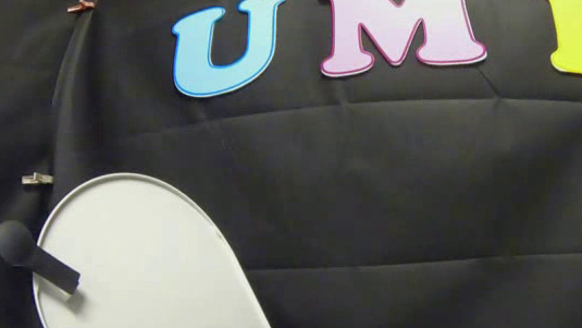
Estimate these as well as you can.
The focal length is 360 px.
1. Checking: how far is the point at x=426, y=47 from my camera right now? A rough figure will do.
28 in.
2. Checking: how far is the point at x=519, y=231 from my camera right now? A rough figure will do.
24 in.
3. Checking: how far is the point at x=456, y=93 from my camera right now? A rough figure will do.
27 in.
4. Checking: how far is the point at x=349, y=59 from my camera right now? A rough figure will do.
31 in.
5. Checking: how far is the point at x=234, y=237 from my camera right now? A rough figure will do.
32 in.
